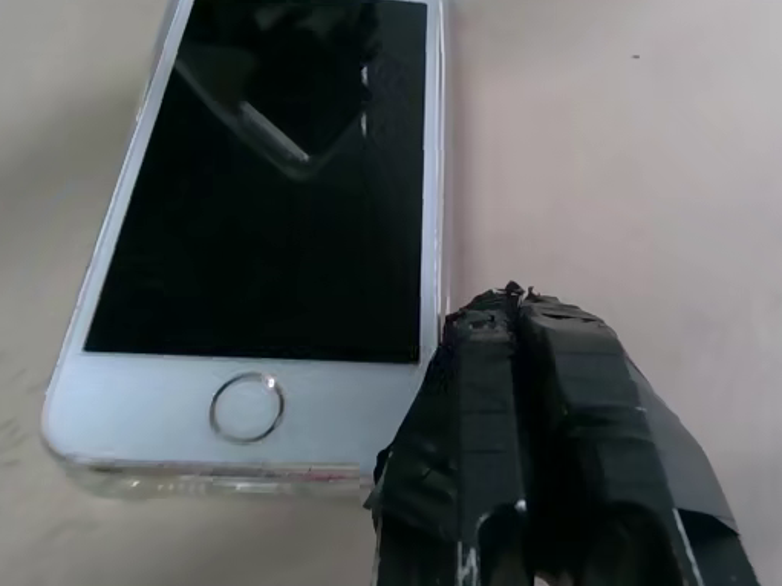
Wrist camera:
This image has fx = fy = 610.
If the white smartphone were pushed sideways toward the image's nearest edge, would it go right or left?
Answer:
left
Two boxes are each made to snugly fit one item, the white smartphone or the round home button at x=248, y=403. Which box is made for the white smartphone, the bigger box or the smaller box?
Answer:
the bigger box
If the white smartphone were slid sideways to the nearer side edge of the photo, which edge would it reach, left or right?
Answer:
left
